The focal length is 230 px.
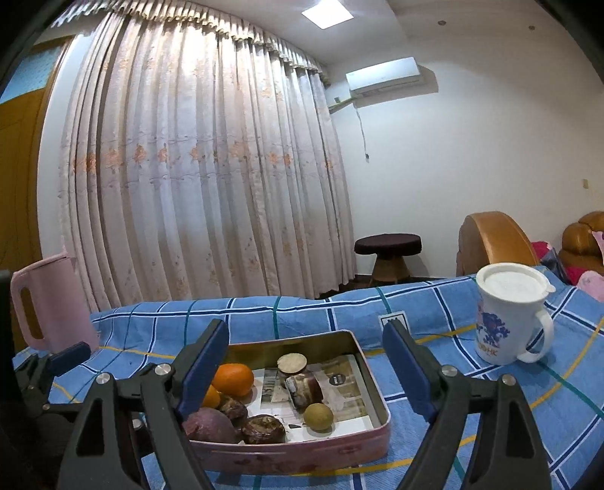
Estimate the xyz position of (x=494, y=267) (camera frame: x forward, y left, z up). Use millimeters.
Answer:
(215, -235, -9)

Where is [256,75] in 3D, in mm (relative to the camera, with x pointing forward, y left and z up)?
(1391, 384, 1471)

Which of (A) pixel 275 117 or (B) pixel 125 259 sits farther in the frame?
(A) pixel 275 117

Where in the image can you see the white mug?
[509,313]

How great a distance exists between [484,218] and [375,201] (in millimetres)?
1429

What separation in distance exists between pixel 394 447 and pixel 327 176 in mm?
2280

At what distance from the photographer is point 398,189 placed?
86.18 inches

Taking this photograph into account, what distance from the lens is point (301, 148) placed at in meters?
1.892

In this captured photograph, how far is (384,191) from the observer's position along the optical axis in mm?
2274

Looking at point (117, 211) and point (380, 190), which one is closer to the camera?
point (117, 211)

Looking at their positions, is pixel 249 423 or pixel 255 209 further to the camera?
pixel 255 209

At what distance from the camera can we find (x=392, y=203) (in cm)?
226.2

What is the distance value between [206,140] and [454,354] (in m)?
1.471

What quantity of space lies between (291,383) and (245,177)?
1394mm

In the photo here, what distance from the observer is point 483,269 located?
0.219 m

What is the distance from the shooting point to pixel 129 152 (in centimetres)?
82.7

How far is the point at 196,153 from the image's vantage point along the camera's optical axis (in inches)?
43.44

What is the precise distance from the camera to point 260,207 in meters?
1.484
